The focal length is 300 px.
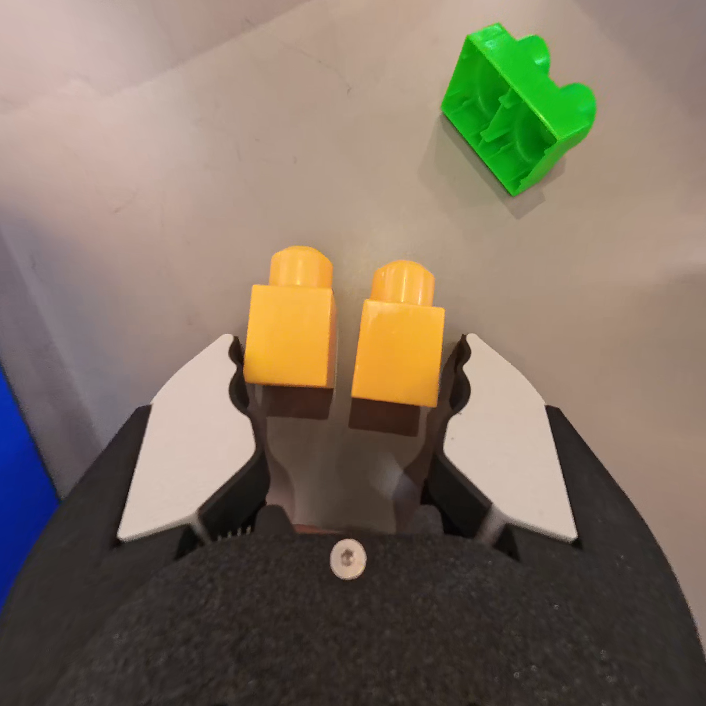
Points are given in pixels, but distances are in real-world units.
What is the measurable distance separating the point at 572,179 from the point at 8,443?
0.952ft

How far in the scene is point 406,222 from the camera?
0.152 meters

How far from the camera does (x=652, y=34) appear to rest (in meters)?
0.164

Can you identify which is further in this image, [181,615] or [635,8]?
[635,8]

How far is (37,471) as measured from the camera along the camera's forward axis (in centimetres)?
13.0

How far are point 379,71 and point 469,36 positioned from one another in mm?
55

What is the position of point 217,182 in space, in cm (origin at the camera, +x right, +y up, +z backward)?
(-7.2, 9.0, -15.7)

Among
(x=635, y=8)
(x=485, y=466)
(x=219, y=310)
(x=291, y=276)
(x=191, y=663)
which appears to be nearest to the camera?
(x=191, y=663)

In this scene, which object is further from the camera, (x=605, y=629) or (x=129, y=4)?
(x=129, y=4)

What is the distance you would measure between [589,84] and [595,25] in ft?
0.129

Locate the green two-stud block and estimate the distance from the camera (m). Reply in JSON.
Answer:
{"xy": [516, 122], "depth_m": 0.144}

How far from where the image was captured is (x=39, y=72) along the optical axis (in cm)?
16.9

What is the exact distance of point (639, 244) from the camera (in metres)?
0.147

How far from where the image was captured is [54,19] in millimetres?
175

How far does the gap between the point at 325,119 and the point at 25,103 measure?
170 mm

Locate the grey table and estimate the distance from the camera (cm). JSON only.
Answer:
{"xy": [191, 172], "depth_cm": 15.8}

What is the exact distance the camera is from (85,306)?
14.8cm

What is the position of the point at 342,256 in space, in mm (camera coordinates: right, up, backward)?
(-5, 49, -149)

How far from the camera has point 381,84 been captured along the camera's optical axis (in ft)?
0.538
